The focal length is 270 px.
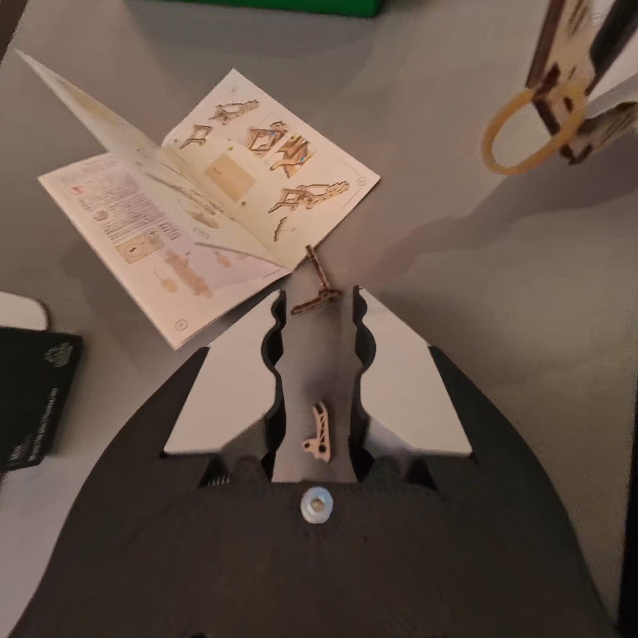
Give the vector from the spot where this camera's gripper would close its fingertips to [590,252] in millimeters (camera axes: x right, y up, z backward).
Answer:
(157, 23, -4)

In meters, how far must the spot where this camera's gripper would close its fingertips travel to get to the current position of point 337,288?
0.031

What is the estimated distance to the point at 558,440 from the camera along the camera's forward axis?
0.474 feet

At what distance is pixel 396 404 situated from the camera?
73 millimetres

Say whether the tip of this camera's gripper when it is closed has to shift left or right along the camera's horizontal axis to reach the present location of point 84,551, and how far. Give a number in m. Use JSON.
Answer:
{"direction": "left", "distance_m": 0.041}

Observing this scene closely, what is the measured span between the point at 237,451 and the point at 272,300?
2.70 inches

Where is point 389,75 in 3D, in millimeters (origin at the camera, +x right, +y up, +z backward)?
(52, 179, -196)

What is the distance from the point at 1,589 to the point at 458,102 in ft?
1.528

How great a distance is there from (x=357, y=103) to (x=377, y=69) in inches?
1.17

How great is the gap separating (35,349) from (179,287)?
0.369ft

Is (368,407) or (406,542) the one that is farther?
(368,407)

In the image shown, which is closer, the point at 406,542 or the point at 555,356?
the point at 406,542

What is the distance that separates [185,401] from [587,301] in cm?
20.7

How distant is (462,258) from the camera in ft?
0.551

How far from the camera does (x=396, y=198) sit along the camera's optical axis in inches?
7.15

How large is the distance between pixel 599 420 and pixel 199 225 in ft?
0.766

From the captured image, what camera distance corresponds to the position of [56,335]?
0.615 feet

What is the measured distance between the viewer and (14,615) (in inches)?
7.23

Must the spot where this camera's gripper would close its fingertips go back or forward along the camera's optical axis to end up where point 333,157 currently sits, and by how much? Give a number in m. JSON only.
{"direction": "forward", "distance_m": 0.042}

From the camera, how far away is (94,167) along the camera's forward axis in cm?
19.3

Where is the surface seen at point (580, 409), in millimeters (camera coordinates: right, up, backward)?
(141, -49, -145)

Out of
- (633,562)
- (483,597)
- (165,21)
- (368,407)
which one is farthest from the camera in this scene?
(165,21)

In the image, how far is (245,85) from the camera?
0.218 m

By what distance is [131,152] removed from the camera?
14.1cm

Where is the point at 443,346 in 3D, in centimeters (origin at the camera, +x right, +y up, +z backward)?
(7.5, -1.6, -16.2)

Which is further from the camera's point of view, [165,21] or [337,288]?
[165,21]

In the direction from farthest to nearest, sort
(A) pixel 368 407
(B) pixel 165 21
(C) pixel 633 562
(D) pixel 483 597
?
(B) pixel 165 21, (C) pixel 633 562, (A) pixel 368 407, (D) pixel 483 597
